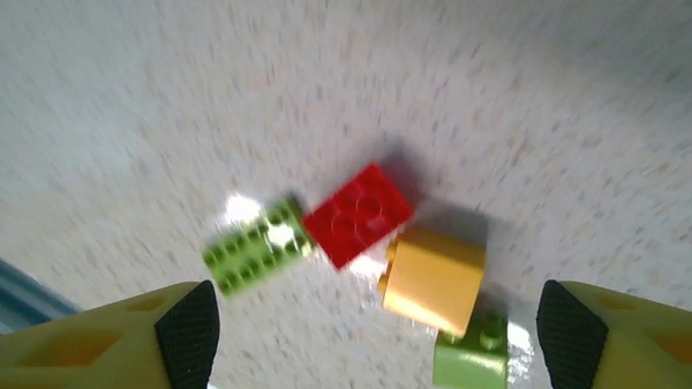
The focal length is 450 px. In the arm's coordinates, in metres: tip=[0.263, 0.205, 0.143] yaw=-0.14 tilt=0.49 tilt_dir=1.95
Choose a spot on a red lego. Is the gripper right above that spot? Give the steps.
Red lego: at (367, 207)
Spot straight below the gripper: (446, 196)
Offset right in the picture ~ -0.034 m
Offset up in the picture ~ -0.003 m
Picture right, in the arm's axes = (cos(yaw), sin(yaw)) = (cos(-0.14), sin(-0.14)) = (0.990, -0.140)
Picture up, in the arm's axes = (-sin(yaw), cos(yaw)) = (0.140, 0.990)
Move = offset right * picture right + offset up * picture up = -0.034 * (0.990, -0.140) + (-0.003) * (0.140, 0.990) = (-0.034, 0.002) m
Target = tip + move = (0.263, 0.205) + (-0.034, 0.002) = (0.229, 0.207) m
Distance to move = sqrt((-0.034)**2 + 0.002**2) = 0.034 m
Lined up (within 0.02 m)? 0.034 >= 0.02, so no
